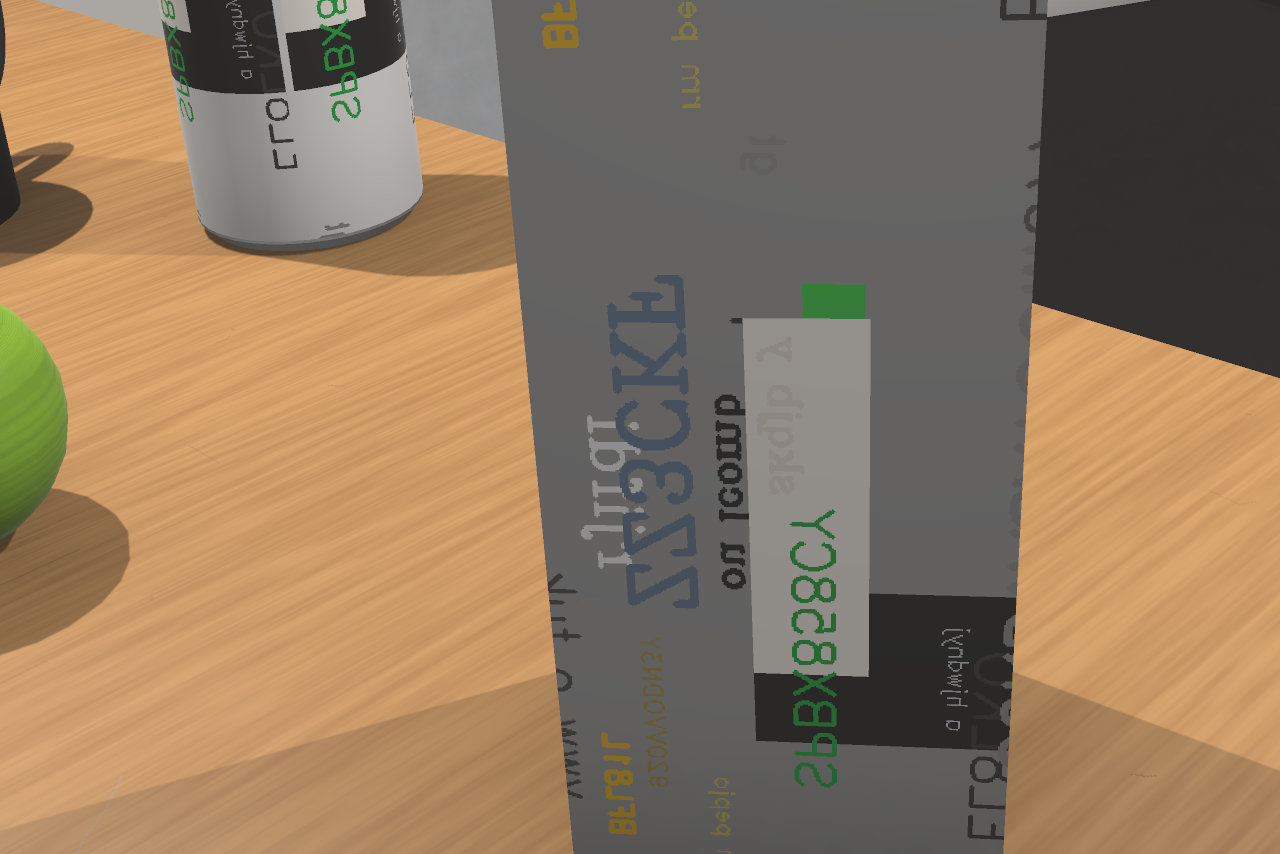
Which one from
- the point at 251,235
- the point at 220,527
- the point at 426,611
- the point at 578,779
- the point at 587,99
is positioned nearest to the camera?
the point at 587,99

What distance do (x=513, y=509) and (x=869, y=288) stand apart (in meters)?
0.188

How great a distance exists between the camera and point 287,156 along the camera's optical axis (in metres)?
0.546

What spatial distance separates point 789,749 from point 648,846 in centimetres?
3.2

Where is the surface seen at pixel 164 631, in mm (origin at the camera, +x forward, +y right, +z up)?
(379, -101, -43)

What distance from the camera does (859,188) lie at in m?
0.236

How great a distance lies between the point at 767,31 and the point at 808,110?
1.2cm

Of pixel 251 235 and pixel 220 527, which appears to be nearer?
pixel 220 527

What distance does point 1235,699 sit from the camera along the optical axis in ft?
1.111

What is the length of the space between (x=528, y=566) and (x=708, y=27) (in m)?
0.188

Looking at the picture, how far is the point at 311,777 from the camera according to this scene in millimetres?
334

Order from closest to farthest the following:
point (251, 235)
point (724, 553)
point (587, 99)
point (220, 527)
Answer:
point (587, 99), point (724, 553), point (220, 527), point (251, 235)

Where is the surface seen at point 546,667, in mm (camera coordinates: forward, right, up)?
(360, -19, -49)

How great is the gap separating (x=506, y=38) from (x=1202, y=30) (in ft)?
10.960

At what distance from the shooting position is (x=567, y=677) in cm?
28.1

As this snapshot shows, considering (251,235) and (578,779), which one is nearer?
(578,779)

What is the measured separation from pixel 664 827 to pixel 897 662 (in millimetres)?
51

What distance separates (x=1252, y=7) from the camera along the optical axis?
3.438m

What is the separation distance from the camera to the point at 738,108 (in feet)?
0.764

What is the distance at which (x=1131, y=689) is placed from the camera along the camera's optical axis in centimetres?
34.3

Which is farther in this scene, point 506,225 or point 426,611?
point 506,225

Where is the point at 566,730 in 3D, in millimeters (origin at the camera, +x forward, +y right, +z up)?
(286, -12, -49)

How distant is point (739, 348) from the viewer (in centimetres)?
25.0
